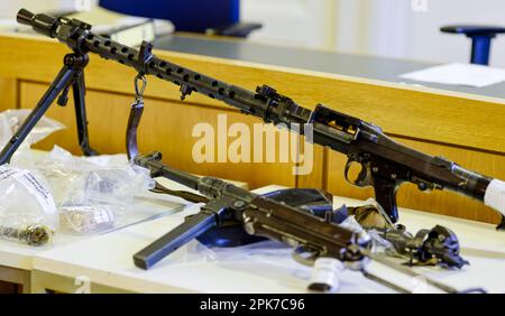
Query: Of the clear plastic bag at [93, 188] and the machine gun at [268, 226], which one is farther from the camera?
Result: The clear plastic bag
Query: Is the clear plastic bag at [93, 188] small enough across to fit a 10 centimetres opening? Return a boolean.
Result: False
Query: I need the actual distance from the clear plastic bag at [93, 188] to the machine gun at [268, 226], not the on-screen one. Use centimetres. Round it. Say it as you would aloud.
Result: Sixty-one centimetres
